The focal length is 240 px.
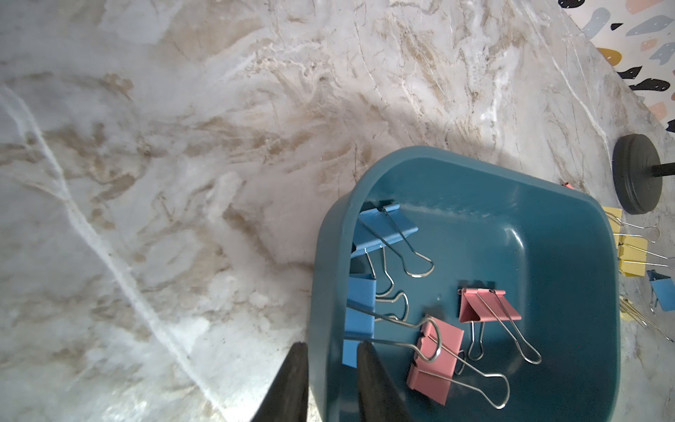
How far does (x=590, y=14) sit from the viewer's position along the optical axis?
34.0 centimetres

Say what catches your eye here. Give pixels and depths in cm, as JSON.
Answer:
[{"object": "storage box", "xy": [547, 225], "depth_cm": 20.2}]

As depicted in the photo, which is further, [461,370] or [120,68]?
[461,370]

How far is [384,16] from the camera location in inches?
7.69

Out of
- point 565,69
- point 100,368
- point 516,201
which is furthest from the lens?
point 565,69

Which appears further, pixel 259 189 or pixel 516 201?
pixel 516 201

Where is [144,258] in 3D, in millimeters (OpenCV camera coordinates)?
(-98, 20, 123)

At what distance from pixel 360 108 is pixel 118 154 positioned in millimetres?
151

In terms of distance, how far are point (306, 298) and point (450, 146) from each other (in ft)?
0.582

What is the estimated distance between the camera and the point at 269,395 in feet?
0.225

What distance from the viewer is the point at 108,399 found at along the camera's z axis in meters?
0.114

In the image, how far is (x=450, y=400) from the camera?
18.3 centimetres

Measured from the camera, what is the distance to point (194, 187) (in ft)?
0.439

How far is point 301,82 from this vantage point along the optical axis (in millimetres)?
163

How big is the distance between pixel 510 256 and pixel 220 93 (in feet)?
0.890

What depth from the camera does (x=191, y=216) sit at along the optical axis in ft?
0.434

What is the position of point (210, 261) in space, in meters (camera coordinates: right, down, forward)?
(-0.070, 0.024, 0.135)

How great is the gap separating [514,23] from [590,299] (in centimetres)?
27.9
